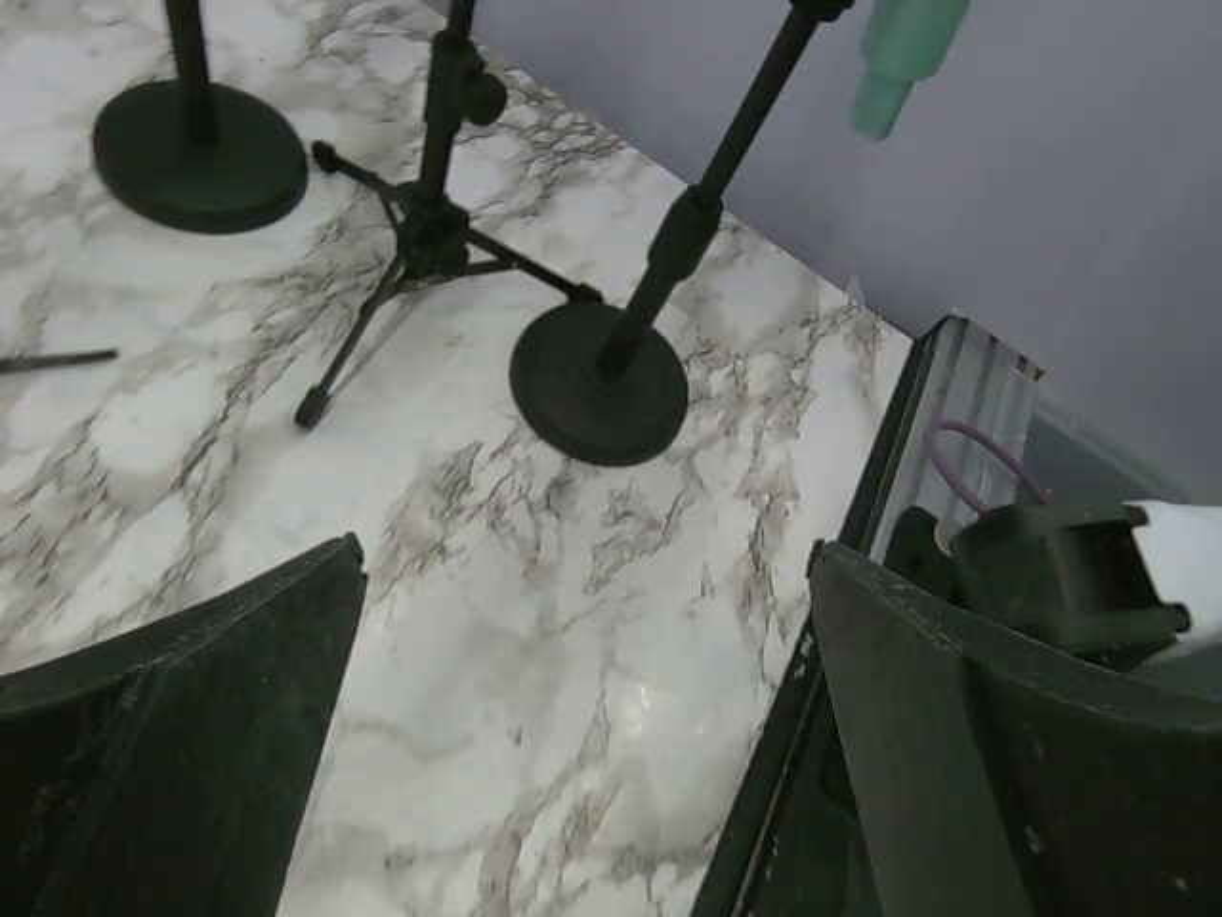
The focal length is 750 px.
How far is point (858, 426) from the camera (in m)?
0.516
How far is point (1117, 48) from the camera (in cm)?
43.7
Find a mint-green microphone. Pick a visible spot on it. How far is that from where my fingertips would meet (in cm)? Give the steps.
Where the fingertips would meet: at (584, 562), depth ≈ 14.9 cm
Mint-green microphone: at (909, 33), depth ≈ 26.6 cm
Ahead = object depth − fingertip depth = 26.6 − 14.9 = 11.7 cm
Right of the fingertips ≈ 11.2 cm
Down from the fingertips ≈ -17.4 cm
Total distance = √(ahead² + right² + down²) = √(11.7² + 11.2² + (-17.4)²) = 23.8 cm
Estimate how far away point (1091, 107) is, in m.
0.463
